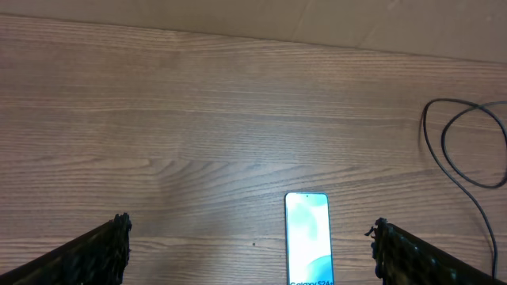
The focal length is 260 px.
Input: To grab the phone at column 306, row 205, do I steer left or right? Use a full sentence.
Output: Measured against the claw, the phone lies right.
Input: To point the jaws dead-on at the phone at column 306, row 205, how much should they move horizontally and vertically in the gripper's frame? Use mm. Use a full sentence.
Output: In the end effector's frame, pointing the fingers straight at the phone at column 306, row 205 calls for a shift of 90 mm to the right and 216 mm down.
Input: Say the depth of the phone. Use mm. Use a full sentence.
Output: From the viewpoint of this photo, the phone is 438 mm away.
